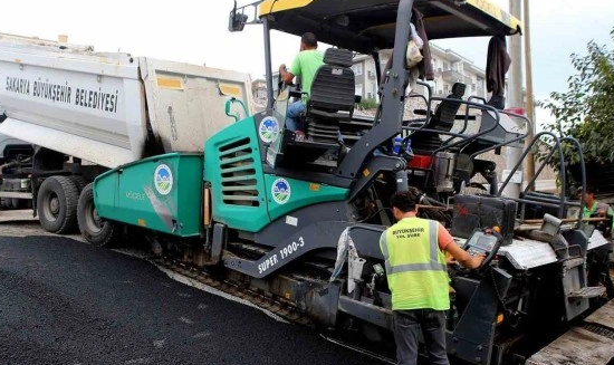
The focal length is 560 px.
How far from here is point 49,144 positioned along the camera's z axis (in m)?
7.77

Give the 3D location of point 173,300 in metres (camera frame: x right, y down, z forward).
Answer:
(-1.19, 1.06, 4.93)

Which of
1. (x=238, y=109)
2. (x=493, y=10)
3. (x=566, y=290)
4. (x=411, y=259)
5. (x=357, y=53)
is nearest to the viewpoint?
(x=411, y=259)

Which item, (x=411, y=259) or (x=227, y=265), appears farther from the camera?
(x=227, y=265)

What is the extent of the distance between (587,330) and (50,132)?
7012 mm

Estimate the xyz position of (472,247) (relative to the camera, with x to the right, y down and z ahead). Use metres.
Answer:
(0.97, 0.38, 3.30)

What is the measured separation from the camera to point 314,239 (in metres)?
4.24

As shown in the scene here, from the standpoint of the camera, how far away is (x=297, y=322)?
4.58m

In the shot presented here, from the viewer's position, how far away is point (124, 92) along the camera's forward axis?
631 cm

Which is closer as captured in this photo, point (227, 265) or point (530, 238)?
point (530, 238)

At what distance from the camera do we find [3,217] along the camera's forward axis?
465 inches

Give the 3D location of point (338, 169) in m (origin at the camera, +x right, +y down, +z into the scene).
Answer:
(0.24, -0.10, 4.19)

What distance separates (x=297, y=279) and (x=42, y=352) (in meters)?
1.91

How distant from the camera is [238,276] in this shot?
5.37 metres

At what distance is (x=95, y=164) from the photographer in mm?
7404

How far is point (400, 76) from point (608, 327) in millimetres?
2300

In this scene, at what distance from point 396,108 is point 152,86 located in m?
3.29

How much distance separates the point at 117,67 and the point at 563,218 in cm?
489

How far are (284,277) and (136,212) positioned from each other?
2.11 metres

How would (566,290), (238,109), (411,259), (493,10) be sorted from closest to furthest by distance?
(411,259), (566,290), (493,10), (238,109)

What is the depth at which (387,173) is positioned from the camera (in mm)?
4211

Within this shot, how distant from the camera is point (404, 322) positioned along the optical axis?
3.05 metres
